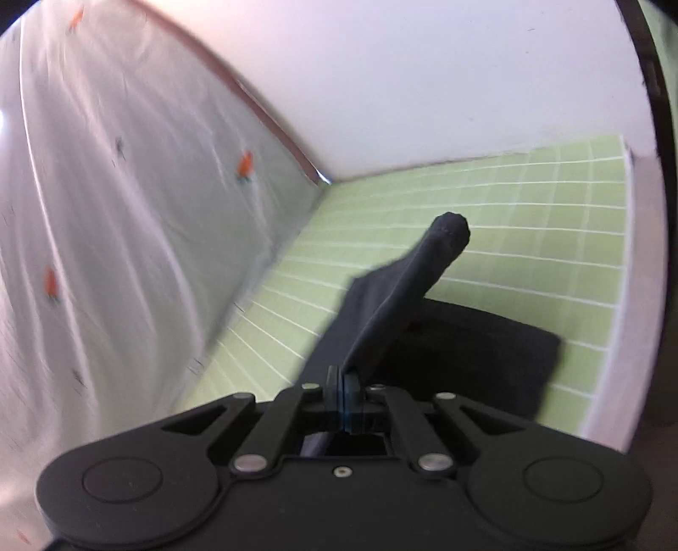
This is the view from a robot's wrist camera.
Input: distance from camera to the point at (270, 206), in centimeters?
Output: Approximately 65.2 cm.
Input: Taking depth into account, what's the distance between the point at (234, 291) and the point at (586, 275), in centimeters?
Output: Approximately 61.7 cm.
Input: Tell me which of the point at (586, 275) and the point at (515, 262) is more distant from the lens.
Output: The point at (515, 262), I'd say.
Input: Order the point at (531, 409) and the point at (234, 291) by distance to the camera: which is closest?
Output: The point at (531, 409) is nearer the lens.
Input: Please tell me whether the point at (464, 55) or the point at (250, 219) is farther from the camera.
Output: I think the point at (250, 219).
